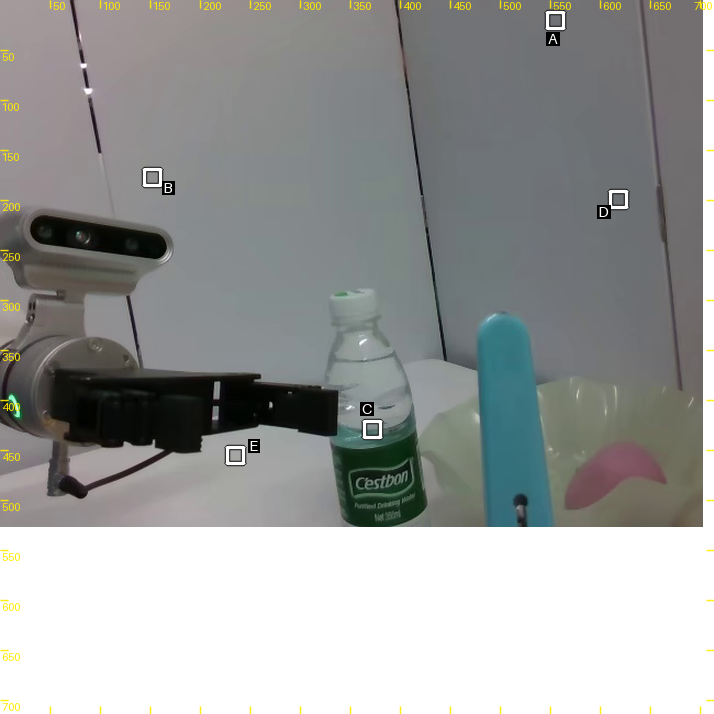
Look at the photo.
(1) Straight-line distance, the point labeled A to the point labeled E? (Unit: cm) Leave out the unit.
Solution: 53.1
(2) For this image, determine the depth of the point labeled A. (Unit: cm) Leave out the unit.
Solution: 63.8
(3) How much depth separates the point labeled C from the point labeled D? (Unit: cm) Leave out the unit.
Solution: 18.3
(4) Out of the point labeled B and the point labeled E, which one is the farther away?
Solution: point labeled B
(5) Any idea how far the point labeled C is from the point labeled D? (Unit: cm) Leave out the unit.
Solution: 33.4
